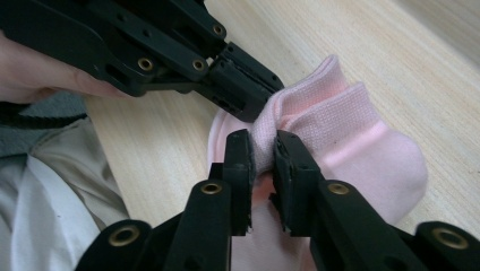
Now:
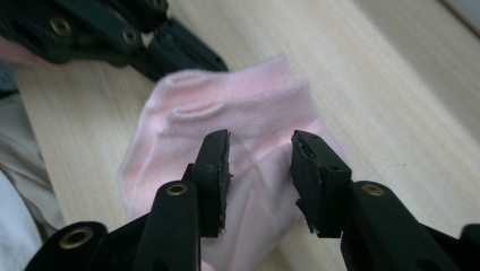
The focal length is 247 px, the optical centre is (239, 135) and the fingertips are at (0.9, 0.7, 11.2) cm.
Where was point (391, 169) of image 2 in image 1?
[464, 177]
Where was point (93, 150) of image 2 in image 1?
[158, 170]
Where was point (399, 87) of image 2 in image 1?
[462, 89]
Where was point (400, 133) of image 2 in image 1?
[468, 138]
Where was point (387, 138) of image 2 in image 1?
[455, 144]
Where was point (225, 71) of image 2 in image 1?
[282, 88]
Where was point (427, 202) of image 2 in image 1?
out of view
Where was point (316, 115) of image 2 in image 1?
[378, 118]
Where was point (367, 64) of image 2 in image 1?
[423, 69]
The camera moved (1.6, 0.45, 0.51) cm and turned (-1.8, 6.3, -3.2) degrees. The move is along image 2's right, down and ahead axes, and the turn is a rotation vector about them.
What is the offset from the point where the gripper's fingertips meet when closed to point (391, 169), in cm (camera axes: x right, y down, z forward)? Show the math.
Match in image 1: (464, 177)
Lens distortion: small
Without the rotation = (464, 177) rotated by (1.8, -6.3, 3.2) degrees = (416, 176)
Parallax in x = 416 - 391 = 25 px
Pixels from centre = 416 - 239 = 177 px
Depth = (focal length * move right - pixels from centre * move ahead) / parallax = (247 * 1.6 - 177 * 0.51) / 25 = (395.2 - 90.27) / 25 = 304.93 / 25 = 12.2 cm
Right of the camera = (x - centre x) * depth / focal length = (391 - 239) * 12.2 / 247 = 7.5 cm
Down from the camera = (y - centre y) * depth / focal length = (169 - 135) * 12.2 / 247 = 1.7 cm
Offset = (right, down, depth) - fingertips = (7.5, 1.7, 12.2) - (0.9, 0.7, 11.2) = (6.6, 1.0, 1.0) cm
If I closed now, would that point be between the fingertips? no
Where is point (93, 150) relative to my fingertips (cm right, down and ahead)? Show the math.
Match in image 1: (158, 170)
Lens distortion: small
Without the rotation = (158, 170) rotated by (1.8, -6.3, 3.2) degrees = (125, 158)
Parallax in x = 125 - 93 = 32 px
Pixels from centre = 125 - 239 = -114 px
Depth = (focal length * move right - pixels from centre * move ahead) / parallax = (247 * 1.6 - (-114) * 0.51) / 32 = (395.2 - (-58.14)) / 32 = 453.34 / 32 = 14.2 cm
Right of the camera = (x - centre x) * depth / focal length = (93 - 239) * 14.2 / 247 = -8.4 cm
Down from the camera = (y - centre y) * depth / focal length = (150 - 135) * 14.2 / 247 = 0.9 cm
Offset = (right, down, depth) - fingertips = (-8.4, 0.9, 14.2) - (0.9, 0.7, 11.2) = (-9.3, 0.2, 3.0) cm
If I closed now, would that point be between the fingertips? no
